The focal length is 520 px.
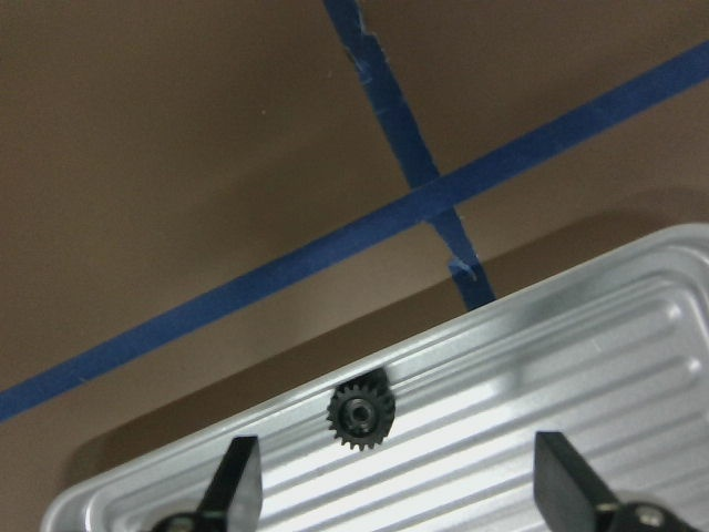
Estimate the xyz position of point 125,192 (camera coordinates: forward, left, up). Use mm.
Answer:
(169, 76, 24)

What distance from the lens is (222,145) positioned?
164 mm

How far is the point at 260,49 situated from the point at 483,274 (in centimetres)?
9.8

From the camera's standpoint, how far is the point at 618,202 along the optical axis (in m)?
0.157

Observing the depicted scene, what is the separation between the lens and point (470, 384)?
17.0 cm

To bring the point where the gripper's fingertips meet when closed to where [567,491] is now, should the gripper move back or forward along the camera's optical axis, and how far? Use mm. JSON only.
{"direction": "back", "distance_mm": 36}

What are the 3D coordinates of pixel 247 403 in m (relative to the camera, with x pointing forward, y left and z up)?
(0.180, 0.038, -0.048)

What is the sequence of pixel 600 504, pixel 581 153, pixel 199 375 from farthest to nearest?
pixel 199 375, pixel 581 153, pixel 600 504

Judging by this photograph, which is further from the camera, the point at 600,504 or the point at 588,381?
the point at 588,381

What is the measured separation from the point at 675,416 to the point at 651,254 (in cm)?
5.6

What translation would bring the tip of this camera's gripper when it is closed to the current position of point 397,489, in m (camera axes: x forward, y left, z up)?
(0.020, -0.002, -0.020)

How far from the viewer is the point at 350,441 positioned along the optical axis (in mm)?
163

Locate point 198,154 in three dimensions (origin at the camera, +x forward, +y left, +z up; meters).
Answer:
(0.165, 0.051, 0.036)

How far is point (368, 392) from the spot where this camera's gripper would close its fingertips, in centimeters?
2.0

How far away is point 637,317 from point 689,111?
63 millimetres

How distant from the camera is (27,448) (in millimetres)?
190

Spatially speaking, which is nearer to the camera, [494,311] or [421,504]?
[494,311]

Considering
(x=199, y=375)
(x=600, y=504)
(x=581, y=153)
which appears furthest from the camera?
(x=199, y=375)

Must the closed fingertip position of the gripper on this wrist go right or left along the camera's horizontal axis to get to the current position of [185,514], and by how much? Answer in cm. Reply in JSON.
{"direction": "left", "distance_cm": 4.7}

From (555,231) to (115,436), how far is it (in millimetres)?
168

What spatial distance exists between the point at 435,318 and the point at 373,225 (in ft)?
0.120

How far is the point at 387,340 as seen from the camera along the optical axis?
0.171 meters

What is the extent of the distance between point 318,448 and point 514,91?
13.3cm

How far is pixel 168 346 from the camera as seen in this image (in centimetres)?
17.8

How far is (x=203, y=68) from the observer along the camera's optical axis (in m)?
0.160

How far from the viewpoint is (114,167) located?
168mm
